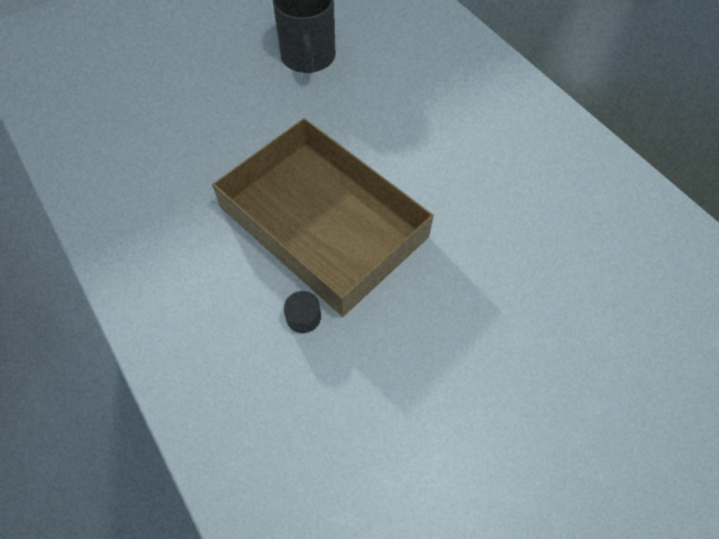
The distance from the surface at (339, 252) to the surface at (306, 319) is 9.8cm.
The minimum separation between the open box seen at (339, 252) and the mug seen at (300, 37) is 8.7cm.
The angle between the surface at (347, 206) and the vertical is 90°.
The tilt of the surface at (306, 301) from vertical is 90°.
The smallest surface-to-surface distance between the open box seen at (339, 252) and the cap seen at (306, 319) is 1.0cm.
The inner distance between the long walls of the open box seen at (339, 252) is 13.2cm.
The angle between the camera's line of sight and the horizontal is 61°.
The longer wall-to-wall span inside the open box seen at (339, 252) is 19.4cm.
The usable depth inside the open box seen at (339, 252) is 4.1cm.
